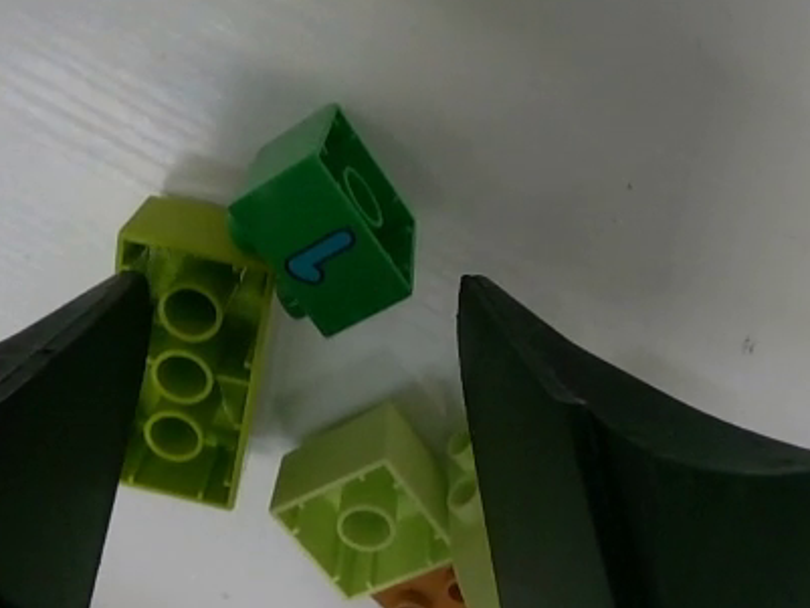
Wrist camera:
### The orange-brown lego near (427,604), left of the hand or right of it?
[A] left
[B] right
B

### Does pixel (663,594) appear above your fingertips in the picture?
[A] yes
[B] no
B

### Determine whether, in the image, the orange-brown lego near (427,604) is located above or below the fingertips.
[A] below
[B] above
A

